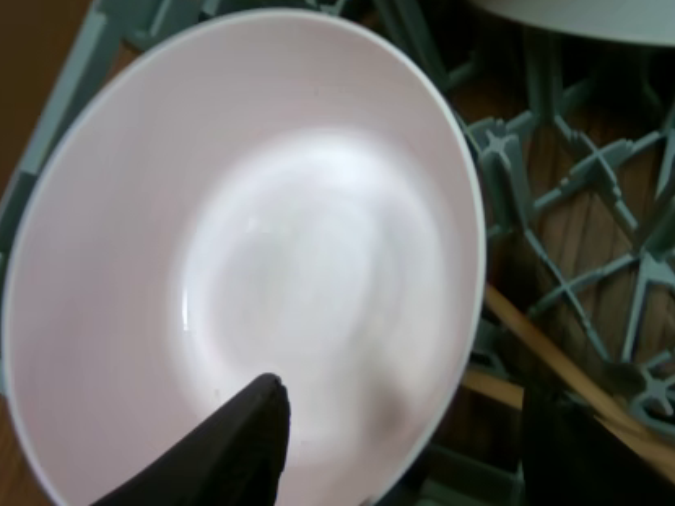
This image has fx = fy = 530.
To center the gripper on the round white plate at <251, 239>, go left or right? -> left
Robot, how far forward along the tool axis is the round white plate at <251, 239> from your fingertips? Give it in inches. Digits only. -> 2.9
